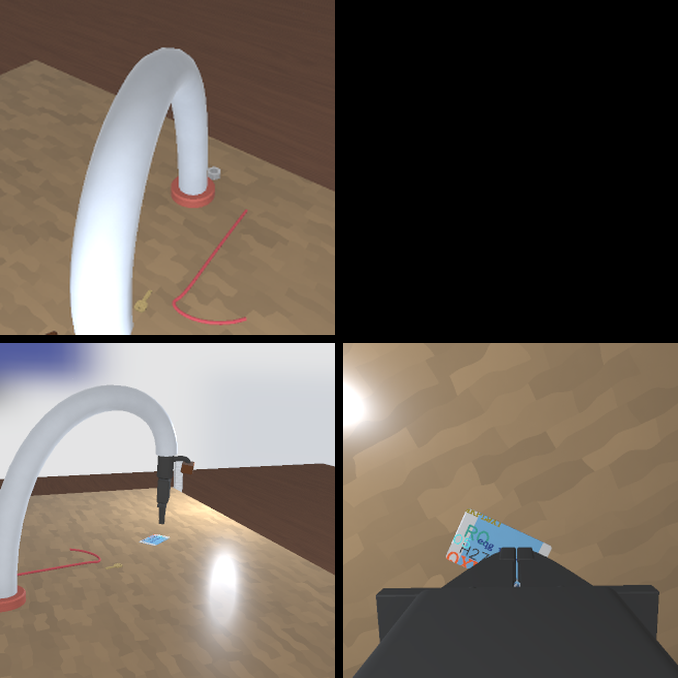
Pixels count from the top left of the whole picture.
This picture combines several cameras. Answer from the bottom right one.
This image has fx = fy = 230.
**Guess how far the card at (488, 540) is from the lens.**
approximately 8.3in

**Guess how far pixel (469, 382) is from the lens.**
approximately 7.2in

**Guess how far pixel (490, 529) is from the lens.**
approximately 8.2in

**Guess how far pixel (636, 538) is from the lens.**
approximately 8.1in

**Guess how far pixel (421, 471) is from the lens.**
approximately 7.9in

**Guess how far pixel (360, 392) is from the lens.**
approximately 7.4in

